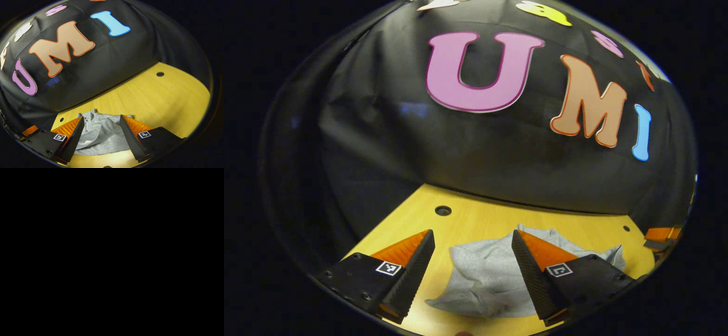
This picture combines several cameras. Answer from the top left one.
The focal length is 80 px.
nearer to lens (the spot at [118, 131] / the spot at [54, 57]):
The spot at [118, 131]
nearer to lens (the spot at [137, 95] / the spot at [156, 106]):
The spot at [156, 106]
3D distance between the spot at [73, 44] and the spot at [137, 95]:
47.1 cm
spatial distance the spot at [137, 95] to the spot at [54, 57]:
52.7 cm
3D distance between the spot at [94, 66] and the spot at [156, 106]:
38.7 cm
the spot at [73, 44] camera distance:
30.7 cm
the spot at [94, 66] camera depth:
39.0 cm
